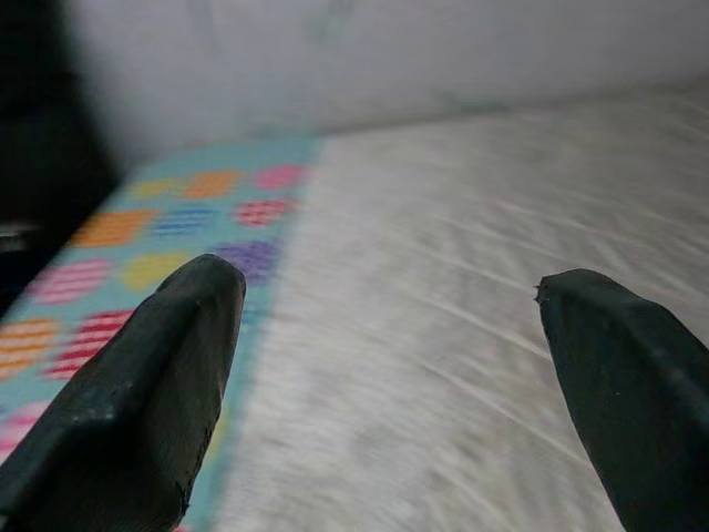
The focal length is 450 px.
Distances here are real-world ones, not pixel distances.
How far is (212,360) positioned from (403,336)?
534 mm

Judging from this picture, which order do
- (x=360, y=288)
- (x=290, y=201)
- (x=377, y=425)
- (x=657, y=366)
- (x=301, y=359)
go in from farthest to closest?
(x=290, y=201), (x=360, y=288), (x=301, y=359), (x=377, y=425), (x=657, y=366)

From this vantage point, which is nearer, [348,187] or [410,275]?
[410,275]

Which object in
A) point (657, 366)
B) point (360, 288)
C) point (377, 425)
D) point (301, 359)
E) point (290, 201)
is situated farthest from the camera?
point (290, 201)

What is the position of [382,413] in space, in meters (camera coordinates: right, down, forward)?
(0.032, 0.174, 0.510)

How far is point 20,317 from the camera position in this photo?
77.0 centimetres

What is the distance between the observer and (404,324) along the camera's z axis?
0.62 meters

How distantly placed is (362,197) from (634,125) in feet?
2.08

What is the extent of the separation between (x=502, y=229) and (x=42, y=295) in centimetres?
82.4

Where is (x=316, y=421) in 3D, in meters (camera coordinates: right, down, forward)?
(-0.044, 0.186, 0.517)

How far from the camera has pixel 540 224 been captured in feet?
2.47

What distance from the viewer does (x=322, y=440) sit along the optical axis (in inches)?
19.50

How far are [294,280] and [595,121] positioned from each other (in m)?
0.81

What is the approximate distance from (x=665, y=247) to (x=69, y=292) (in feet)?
3.22

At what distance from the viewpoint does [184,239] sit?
2.931 feet

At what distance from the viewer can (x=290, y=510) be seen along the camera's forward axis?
44.0 cm

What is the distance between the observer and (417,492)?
0.43 m

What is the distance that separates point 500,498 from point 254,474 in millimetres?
248

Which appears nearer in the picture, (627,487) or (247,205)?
(627,487)

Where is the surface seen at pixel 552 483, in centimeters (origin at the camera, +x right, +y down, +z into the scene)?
(18.3, 20.7, 41.6)

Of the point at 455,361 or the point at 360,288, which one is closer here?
the point at 455,361

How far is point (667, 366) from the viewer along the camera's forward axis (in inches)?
2.52

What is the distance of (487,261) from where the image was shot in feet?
2.29
